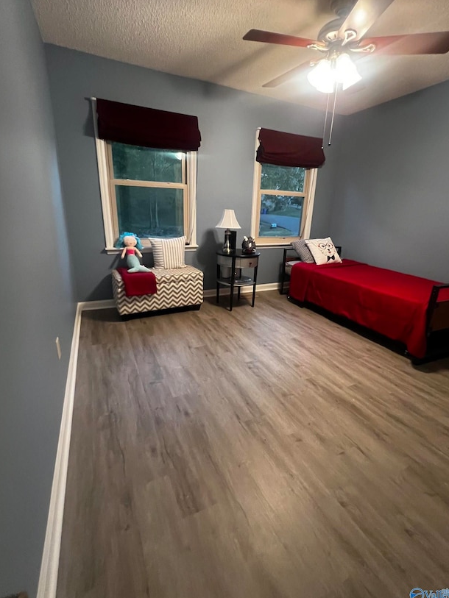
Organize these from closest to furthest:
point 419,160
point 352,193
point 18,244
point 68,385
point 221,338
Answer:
point 18,244, point 68,385, point 221,338, point 419,160, point 352,193

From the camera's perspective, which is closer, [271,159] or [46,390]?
[46,390]

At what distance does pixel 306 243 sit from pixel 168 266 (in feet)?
6.33

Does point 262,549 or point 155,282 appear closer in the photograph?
point 262,549

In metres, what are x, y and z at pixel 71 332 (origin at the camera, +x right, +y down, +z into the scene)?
(-1.34, 0.30, 2.43)

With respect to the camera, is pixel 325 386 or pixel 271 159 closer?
pixel 325 386

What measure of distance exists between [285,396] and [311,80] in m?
2.38

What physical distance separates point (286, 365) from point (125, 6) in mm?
2991

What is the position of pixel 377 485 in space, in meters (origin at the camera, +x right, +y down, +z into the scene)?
(0.74, 0.90, 1.33)

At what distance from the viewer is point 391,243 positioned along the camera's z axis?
3.68 metres

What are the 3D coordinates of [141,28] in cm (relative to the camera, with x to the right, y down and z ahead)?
(-68, -222, 220)

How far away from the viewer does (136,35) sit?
231 cm

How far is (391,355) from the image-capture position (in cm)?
252

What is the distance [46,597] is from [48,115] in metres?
2.97

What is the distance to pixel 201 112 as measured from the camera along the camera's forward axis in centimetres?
323

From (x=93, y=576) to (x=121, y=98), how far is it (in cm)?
367

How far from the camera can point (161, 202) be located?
340cm

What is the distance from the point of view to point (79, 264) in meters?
3.12

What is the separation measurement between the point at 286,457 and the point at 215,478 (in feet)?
1.29

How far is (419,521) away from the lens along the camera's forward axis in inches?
47.0

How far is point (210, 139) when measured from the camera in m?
3.36

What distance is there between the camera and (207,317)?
128 inches

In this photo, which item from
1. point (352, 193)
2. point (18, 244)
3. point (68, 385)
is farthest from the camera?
point (352, 193)
